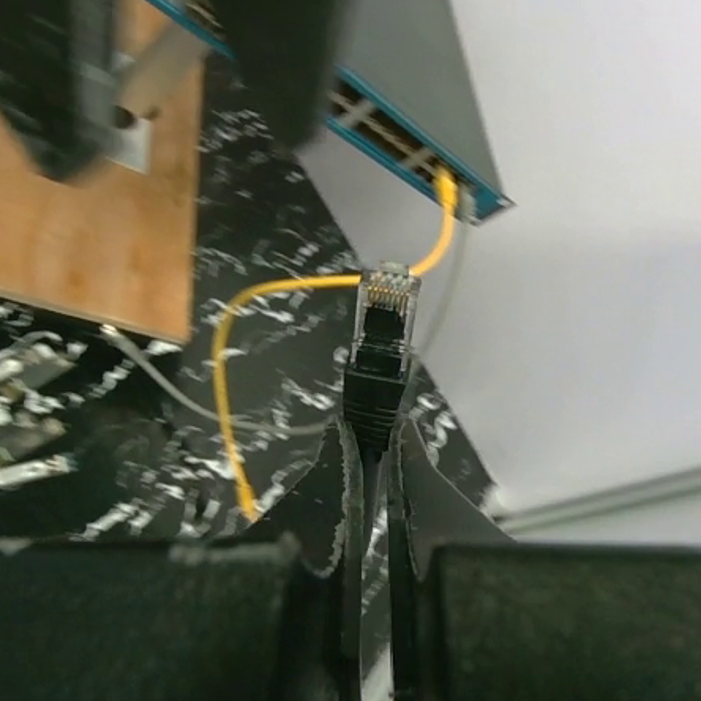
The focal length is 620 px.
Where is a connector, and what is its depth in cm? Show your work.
Location: (379, 365)
Opposite edges: (365, 443), (395, 264)
Apparent span = sqrt((395 - 365)**2 + (443 - 264)**2) = 181 px
True span ~ 3.8 cm
Depth = focal length * true span / apparent span = 620 * 3.8 / 181 = 13.0 cm
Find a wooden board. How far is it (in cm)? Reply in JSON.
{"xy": [95, 250], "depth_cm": 55.9}
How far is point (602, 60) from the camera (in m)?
0.608
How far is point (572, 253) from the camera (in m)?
0.700
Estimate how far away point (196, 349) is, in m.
0.610
